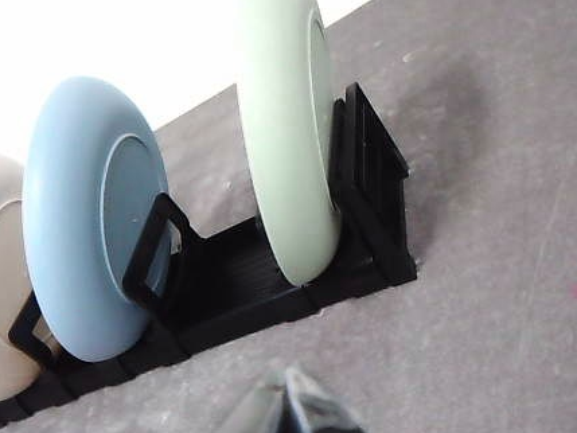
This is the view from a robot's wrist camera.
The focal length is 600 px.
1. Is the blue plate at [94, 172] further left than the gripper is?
yes
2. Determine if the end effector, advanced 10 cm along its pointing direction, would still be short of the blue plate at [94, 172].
yes
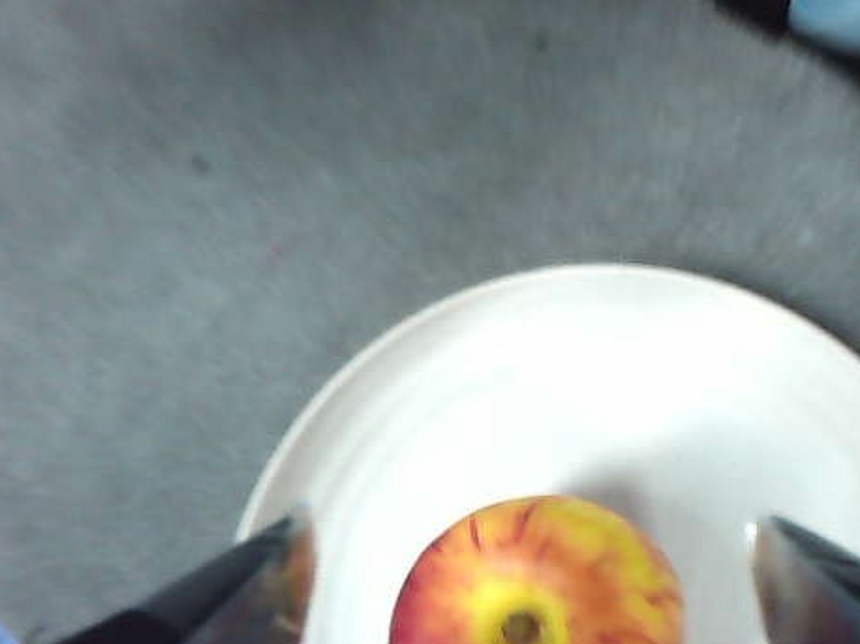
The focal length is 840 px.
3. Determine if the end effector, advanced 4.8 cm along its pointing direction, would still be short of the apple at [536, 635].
no
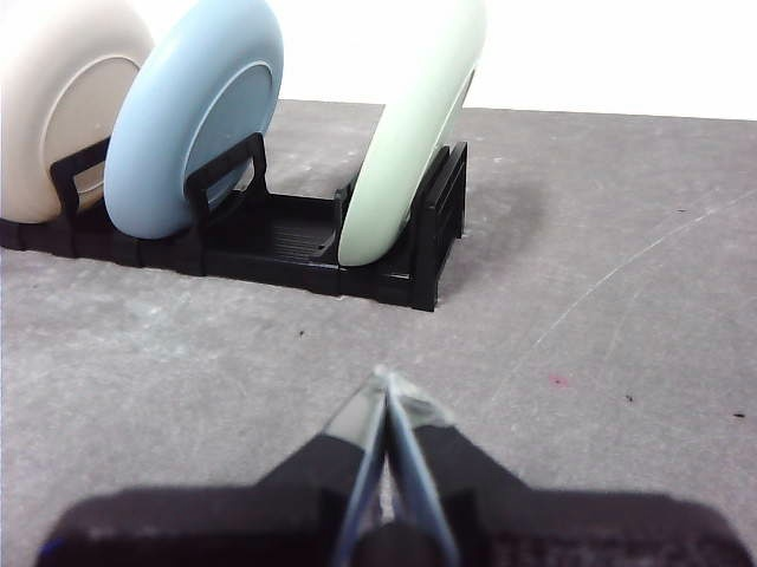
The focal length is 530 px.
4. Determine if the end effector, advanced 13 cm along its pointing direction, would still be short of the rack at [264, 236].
yes
